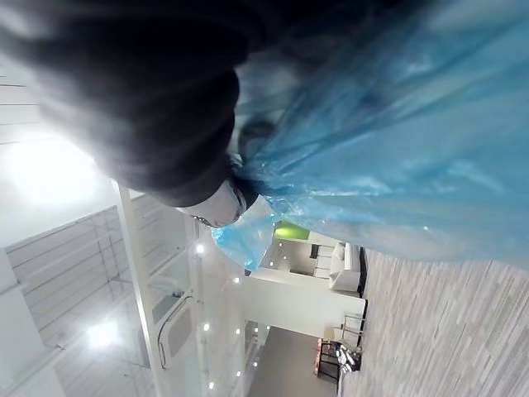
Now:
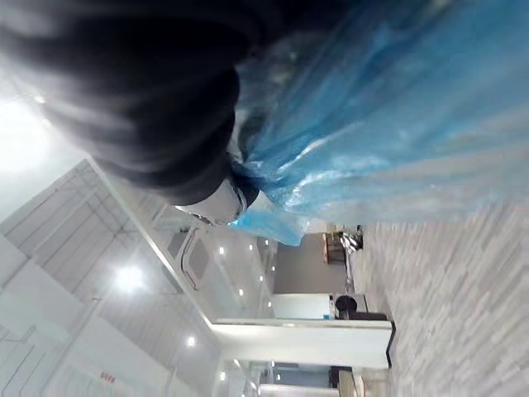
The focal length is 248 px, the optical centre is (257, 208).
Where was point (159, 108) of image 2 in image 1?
on the gripper
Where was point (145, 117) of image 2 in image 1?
on the gripper
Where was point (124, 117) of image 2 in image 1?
on the gripper
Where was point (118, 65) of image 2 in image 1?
on the gripper
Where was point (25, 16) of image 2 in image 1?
on the gripper
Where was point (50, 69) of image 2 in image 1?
on the gripper
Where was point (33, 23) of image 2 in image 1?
on the gripper
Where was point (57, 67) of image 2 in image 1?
on the gripper
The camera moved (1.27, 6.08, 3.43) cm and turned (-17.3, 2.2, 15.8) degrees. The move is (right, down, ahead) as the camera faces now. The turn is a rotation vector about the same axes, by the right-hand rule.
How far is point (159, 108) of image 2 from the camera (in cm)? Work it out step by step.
Same point in image 1: it moves with the camera, so can't triangulate
Depth by eye ~ 4.4 cm
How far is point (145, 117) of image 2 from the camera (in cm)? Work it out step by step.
Same point in image 1: it moves with the camera, so can't triangulate
Depth by eye ~ 4.4 cm
